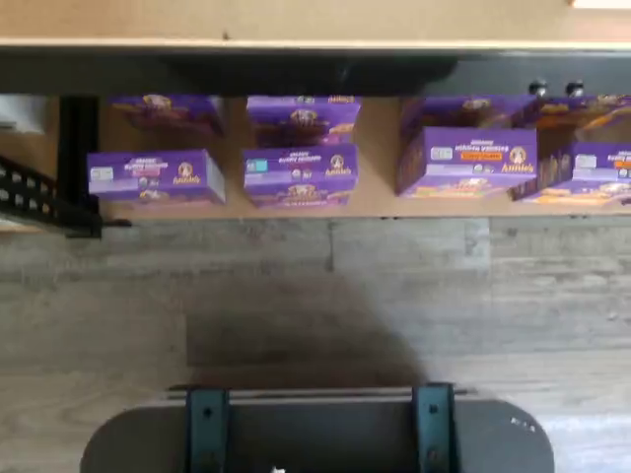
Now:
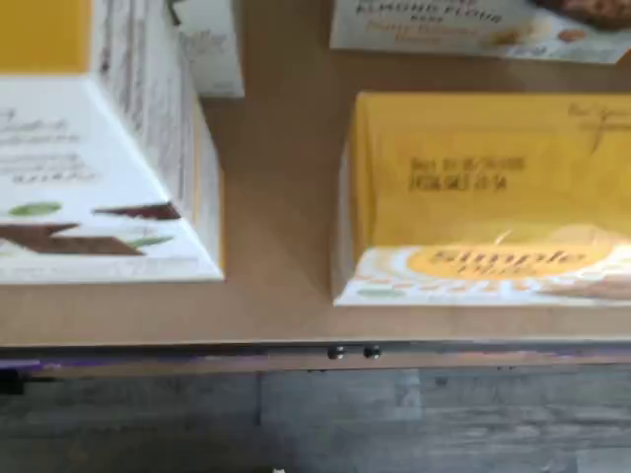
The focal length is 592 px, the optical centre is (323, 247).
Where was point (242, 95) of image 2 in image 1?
out of view
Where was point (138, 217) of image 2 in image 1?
out of view
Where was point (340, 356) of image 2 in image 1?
[542, 95]
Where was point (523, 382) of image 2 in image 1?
[593, 234]
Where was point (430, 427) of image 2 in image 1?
[498, 275]
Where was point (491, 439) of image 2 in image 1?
[558, 287]
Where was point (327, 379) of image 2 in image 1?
[398, 229]
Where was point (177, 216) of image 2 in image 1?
out of view
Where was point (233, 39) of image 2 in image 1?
out of view
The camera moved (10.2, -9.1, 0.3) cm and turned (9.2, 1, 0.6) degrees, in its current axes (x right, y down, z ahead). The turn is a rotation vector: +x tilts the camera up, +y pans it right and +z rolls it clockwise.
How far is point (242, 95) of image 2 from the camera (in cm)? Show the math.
Same point in image 1: out of view, so can't triangulate
Depth: about 30.5 cm
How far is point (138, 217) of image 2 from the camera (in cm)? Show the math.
Same point in image 1: out of view, so can't triangulate
Depth: about 17.0 cm
